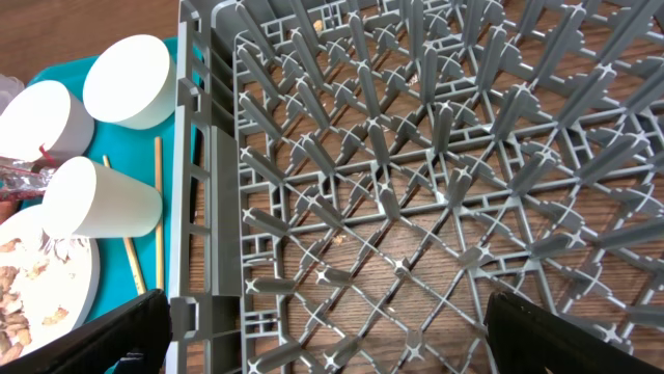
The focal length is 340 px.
Query: What's the sideways correction so the jaws line up with the grey dish rack at [443, 126]? Answer in a sentence.
Result: I need to move sideways to line up with the grey dish rack at [443, 126], and the move is 8.7 cm to the right.
Query: Vertical misalignment, gripper frame, to the grey dish rack at [443, 126]: how much and which way? Answer in a sentence.
Result: For the arm to point straight at the grey dish rack at [443, 126], its up/down shift in the gripper's own frame is 0.5 cm up.
Query: How far does the TCP still need to travel forward to reach the level of the grey dish rack at [443, 126]? Answer in a sentence.
Result: Counting only the direction the gripper points, the grey dish rack at [443, 126] is ahead of the jaw tips by 18.4 cm.
